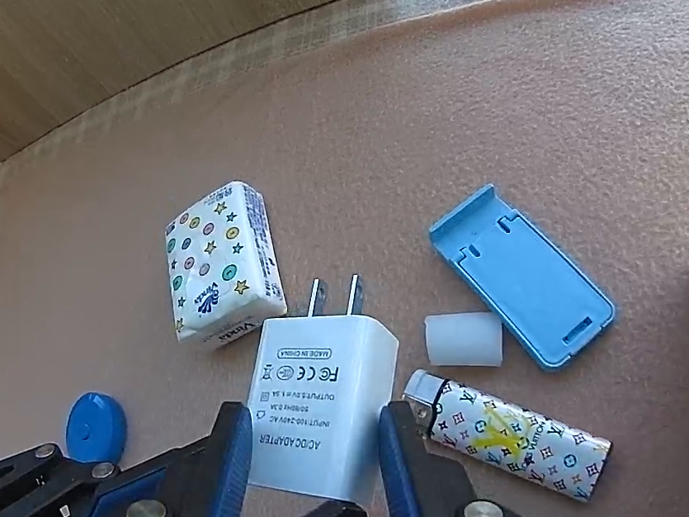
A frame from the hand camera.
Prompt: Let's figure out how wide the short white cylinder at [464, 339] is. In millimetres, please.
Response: Maybe 20 millimetres.

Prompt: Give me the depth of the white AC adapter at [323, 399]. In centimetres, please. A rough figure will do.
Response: Roughly 12 centimetres from the viewpoint.

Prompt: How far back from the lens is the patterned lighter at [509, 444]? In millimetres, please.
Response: Approximately 161 millimetres.

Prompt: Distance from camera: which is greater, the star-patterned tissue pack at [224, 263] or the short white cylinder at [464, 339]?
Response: The more distant is the star-patterned tissue pack.

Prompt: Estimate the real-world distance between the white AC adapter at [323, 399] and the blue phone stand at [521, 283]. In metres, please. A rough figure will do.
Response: Close to 0.10 metres.

